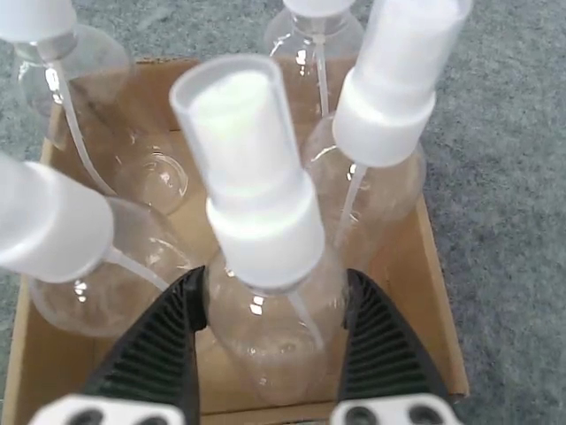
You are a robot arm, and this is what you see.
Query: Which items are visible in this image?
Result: Clear spray bottles, a cardboard box, black gripper fingers, a grey surface
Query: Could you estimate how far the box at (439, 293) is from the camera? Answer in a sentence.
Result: It's roughly 165 mm from the lens.
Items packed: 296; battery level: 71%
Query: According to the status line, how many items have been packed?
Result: 296 items
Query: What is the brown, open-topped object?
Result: A cardboard box
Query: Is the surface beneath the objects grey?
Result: Yes, the surface is grey.
